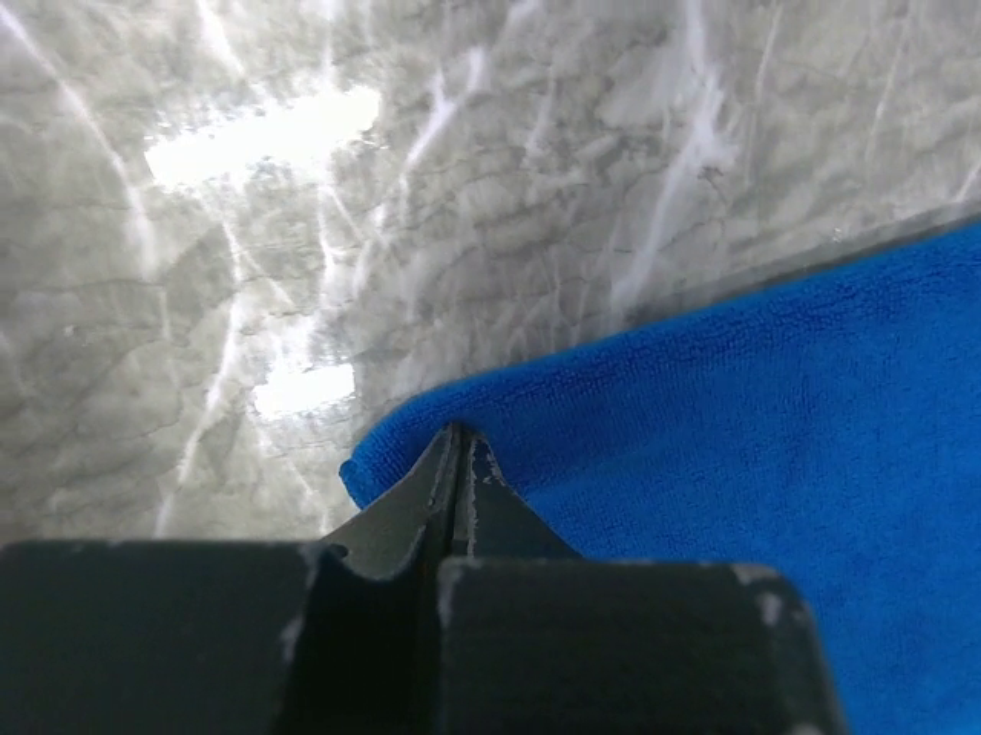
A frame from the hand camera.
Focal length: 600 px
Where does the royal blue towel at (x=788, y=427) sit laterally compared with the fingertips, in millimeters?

Best guess: 84 millimeters to the right.

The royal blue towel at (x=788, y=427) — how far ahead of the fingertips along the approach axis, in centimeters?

0.7 centimeters.

